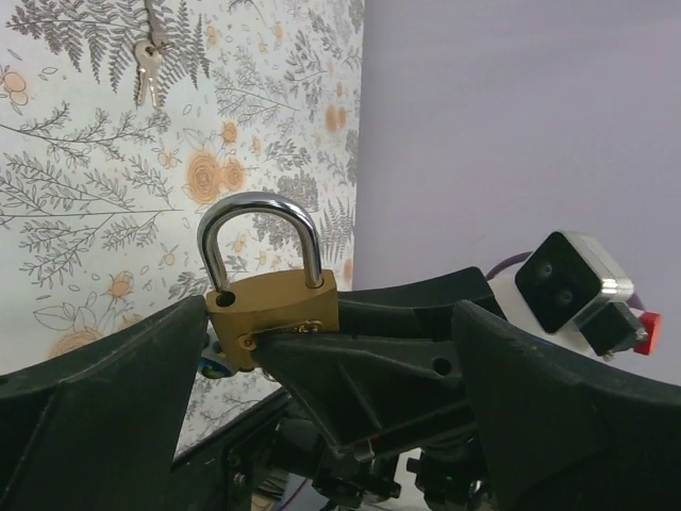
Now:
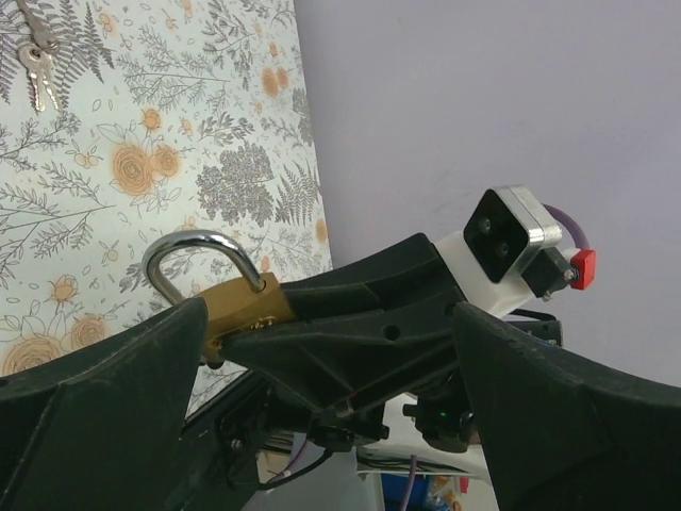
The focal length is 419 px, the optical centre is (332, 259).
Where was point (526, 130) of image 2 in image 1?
[567, 210]
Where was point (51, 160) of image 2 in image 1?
[138, 154]
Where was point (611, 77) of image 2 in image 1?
[657, 176]
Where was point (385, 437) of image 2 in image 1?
[396, 495]
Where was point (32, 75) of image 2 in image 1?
[141, 70]
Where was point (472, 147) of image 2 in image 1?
[512, 217]
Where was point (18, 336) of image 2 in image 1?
[70, 327]
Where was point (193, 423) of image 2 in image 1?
[202, 447]
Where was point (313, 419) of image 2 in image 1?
[322, 468]
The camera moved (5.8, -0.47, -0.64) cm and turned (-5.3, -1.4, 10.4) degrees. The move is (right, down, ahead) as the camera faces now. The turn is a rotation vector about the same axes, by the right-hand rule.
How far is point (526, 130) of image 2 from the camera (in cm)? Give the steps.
Same point in image 1: (567, 210)
Lens distortion: small
Without the rotation = (567, 210) rotated by (5.3, 1.4, -10.4) degrees = (569, 125)
Disparity in x = 569 - 526 = 43 px
Pixels from centre = 569 - 332 = 237 px
Depth = (focal length * move right - pixels from centre * move ahead) / disparity = (419 * 5.8 - 237 * (-0.64)) / 43 = (2430.2 - (-151.68)) / 43 = 2581.88 / 43 = 60.0 cm
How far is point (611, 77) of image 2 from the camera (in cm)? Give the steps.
Same point in image 1: (657, 176)
Lens distortion: small
Without the rotation = (657, 176) rotated by (5.3, 1.4, -10.4) degrees = (659, 71)
Disparity in x = 659 - 611 = 48 px
Pixels from centre = 659 - 332 = 327 px
Depth = (focal length * move right - pixels from centre * move ahead) / disparity = (419 * 5.8 - 327 * (-0.64)) / 48 = (2430.2 - (-209.28)) / 48 = 2639.48 / 48 = 55.0 cm
